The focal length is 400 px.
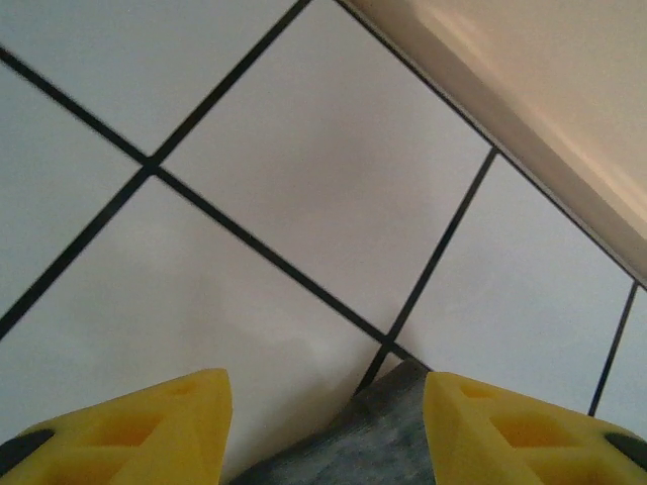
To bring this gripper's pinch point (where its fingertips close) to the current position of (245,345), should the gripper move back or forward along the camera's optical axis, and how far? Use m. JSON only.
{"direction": "forward", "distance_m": 0.033}

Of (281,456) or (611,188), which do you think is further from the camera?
(611,188)

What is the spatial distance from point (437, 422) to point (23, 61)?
149mm

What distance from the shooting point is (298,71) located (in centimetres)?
14.7

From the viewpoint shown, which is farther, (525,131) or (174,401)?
(525,131)

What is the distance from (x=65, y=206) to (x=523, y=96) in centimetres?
17.1

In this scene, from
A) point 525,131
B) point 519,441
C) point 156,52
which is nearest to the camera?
point 519,441

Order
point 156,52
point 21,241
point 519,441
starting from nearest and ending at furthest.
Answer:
point 519,441
point 21,241
point 156,52

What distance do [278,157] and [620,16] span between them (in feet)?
0.388

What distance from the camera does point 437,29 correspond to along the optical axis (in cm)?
15.8

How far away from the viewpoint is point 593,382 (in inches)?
6.82

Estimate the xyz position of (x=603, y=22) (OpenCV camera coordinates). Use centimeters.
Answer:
(9.2, -7.3, 12.9)

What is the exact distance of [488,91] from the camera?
167mm

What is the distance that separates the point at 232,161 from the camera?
13.4 cm

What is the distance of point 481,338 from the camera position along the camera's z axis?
15.7 cm

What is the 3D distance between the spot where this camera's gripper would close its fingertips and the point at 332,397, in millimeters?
43

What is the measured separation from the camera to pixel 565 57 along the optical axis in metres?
0.143

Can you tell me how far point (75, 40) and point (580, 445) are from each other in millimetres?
162

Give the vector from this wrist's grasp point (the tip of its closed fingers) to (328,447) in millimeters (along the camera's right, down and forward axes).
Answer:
(1, 30, 33)

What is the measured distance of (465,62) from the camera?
6.39 inches

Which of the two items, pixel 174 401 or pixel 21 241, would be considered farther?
pixel 21 241

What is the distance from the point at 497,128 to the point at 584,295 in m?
0.085

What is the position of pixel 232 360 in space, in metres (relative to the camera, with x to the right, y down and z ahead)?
(-0.028, 0.036, 0.124)

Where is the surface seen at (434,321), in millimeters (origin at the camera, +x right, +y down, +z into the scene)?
(43, 29, 151)

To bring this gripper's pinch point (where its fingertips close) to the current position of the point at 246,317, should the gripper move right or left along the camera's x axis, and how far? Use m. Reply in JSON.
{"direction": "left", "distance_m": 0.025}

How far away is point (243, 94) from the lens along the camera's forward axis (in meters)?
0.139

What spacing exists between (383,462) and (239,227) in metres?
0.092
